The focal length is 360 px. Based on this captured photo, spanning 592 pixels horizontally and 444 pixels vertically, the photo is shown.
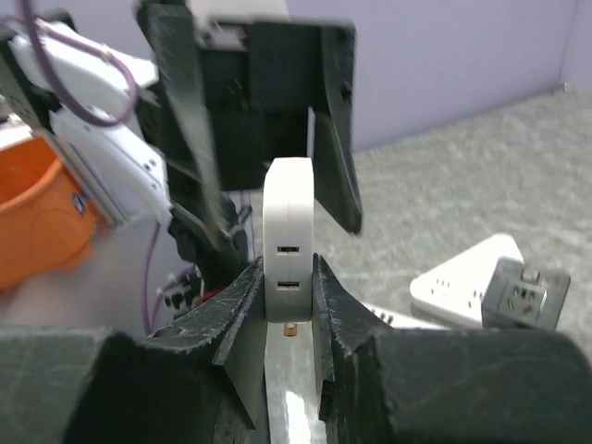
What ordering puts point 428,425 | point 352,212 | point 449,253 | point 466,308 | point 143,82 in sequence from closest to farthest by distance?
point 428,425
point 352,212
point 143,82
point 466,308
point 449,253

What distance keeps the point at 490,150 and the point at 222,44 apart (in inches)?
23.30

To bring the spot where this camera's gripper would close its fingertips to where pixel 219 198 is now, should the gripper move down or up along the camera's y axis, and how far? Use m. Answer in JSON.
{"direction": "up", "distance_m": 0.028}

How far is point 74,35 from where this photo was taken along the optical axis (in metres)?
0.39

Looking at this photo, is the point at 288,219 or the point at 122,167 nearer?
the point at 288,219

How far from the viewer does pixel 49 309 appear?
0.62 m

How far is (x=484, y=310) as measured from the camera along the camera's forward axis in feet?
1.08

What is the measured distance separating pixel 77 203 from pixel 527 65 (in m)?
0.96

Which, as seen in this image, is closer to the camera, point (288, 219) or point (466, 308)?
point (288, 219)

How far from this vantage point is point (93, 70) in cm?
35.1

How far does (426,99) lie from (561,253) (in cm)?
44.2

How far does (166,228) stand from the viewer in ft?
1.57

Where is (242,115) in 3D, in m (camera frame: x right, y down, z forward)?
(-0.036, -0.062, 0.215)

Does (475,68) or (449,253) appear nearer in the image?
(449,253)

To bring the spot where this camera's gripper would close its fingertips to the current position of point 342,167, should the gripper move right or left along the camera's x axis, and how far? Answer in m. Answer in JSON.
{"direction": "right", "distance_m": 0.025}

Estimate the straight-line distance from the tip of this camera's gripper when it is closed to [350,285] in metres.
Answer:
0.36

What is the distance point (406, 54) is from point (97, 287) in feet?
2.36

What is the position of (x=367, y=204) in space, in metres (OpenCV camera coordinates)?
(0.110, -0.026, 0.622)

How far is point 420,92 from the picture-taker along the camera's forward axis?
0.76m

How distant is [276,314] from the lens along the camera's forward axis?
126 millimetres

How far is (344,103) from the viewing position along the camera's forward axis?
201mm

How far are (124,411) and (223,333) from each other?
0.04m

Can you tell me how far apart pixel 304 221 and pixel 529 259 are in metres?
0.44

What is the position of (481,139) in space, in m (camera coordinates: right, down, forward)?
(0.338, -0.153, 0.685)

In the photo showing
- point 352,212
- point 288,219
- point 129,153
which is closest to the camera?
point 288,219

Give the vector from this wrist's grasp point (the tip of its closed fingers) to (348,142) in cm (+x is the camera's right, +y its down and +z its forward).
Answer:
(2.9, -5.9, 4.2)

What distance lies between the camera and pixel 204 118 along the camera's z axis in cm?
17.5
